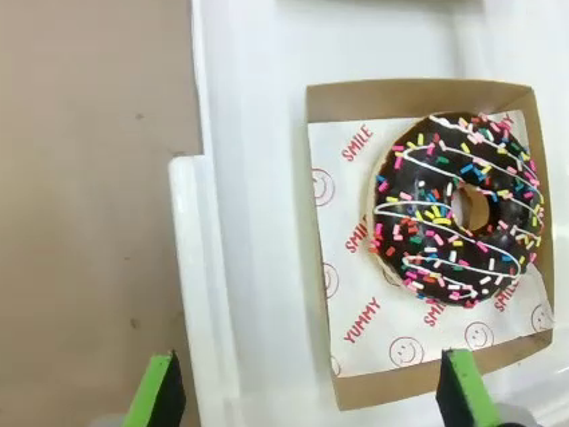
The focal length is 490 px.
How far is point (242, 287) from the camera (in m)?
0.206
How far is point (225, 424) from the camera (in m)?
0.201
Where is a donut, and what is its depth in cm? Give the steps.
Location: (453, 154)
Endpoints: (447, 302), (465, 113)
Size in the image = √((465 - 447)² + (302 - 113)²) = 190 px
Actual size ≈ 8.4 cm
Distance from the camera = focal length · actual size / size in the image = 490 · 8.4 / 190 = 21.7 cm
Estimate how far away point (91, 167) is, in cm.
21.2
